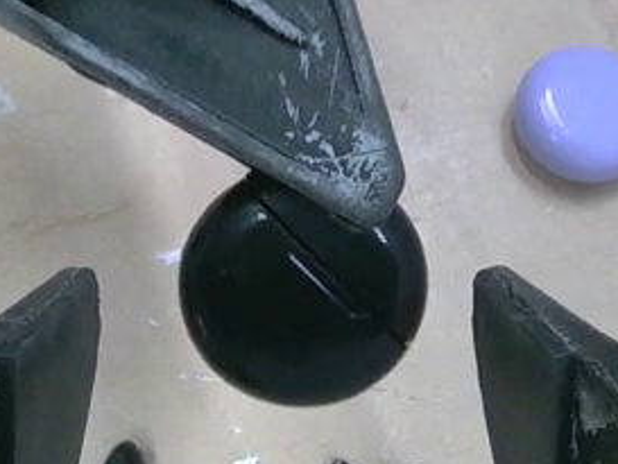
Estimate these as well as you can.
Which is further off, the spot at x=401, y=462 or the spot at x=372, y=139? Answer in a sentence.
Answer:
The spot at x=401, y=462 is the more distant one.
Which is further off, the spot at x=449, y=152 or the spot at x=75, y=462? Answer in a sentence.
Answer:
The more distant is the spot at x=449, y=152.
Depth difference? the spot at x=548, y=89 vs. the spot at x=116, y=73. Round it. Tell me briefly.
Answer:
by 0.16 m
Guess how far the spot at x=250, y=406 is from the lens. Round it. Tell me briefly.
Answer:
About 0.28 m.
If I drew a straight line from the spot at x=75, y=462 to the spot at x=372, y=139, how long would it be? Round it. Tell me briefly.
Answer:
0.07 m or so.
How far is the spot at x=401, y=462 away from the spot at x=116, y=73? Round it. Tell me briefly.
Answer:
Approximately 0.18 m.
